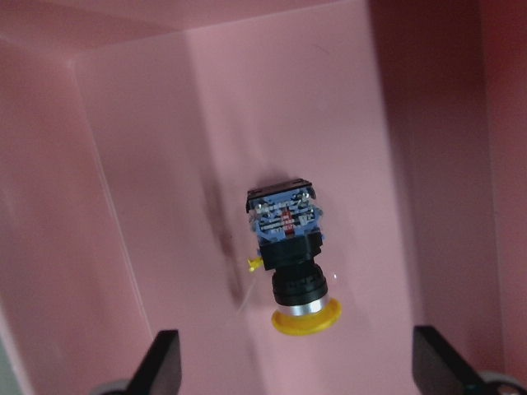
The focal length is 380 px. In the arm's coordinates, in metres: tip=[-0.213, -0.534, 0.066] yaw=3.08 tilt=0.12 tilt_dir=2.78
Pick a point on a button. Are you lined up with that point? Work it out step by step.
Button: pixel (292, 250)
Where the gripper would land: (281, 302)
Error right in the image ≈ 0.006 m
Error up in the image ≈ 0.027 m
Image right, in the arm's axes = (cos(yaw), sin(yaw)) = (cos(3.08), sin(3.08)) = (-0.998, 0.062)
Image up, in the arm's axes = (-sin(yaw), cos(yaw)) = (-0.062, -0.998)
Move = error right * image right + error up * image up = 0.006 * (-0.998, 0.062) + 0.027 * (-0.062, -0.998) = (-0.008, -0.027) m
Target = tip + move = (-0.213, -0.534) + (-0.008, -0.027) = (-0.221, -0.561) m
Length of the move = sqrt((-0.008)^2 + (-0.027)^2) = 0.028 m
Lined up (within 0.02 m)? 0.028 >= 0.02, so no
